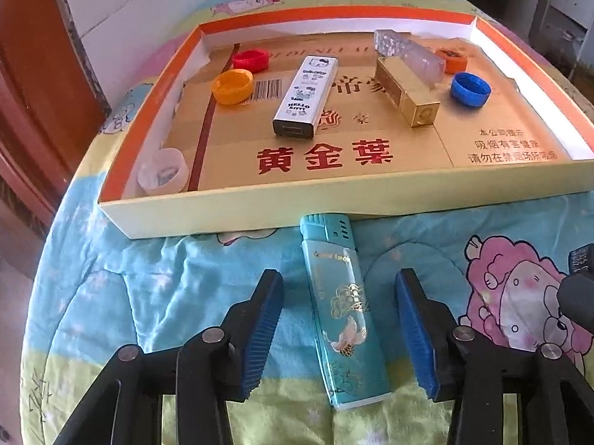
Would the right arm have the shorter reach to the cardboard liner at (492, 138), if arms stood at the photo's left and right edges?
Yes
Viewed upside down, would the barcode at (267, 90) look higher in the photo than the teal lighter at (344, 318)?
No
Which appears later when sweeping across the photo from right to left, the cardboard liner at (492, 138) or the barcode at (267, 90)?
The barcode
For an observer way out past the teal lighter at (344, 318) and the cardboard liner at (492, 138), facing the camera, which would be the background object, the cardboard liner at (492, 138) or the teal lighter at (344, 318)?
The teal lighter
